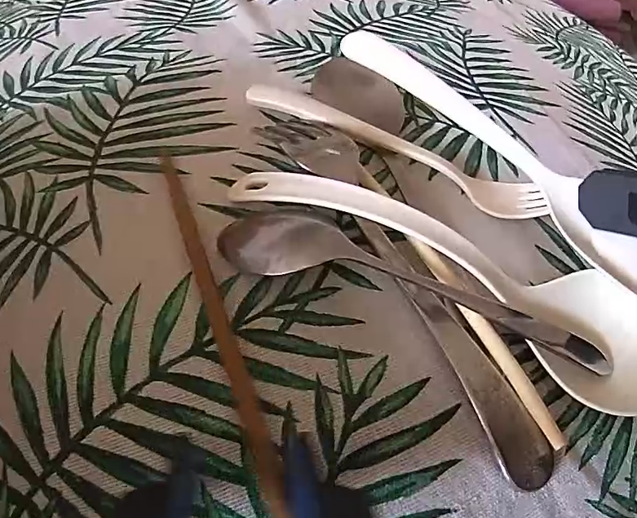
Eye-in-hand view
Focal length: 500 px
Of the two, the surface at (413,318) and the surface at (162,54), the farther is the surface at (162,54).
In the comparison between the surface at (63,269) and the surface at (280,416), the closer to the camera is the surface at (280,416).
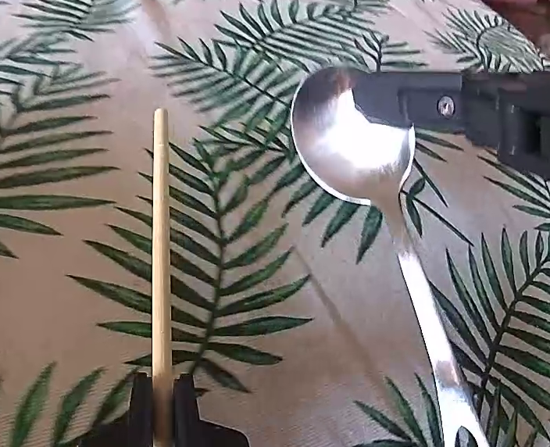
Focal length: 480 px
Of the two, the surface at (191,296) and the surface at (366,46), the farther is the surface at (366,46).
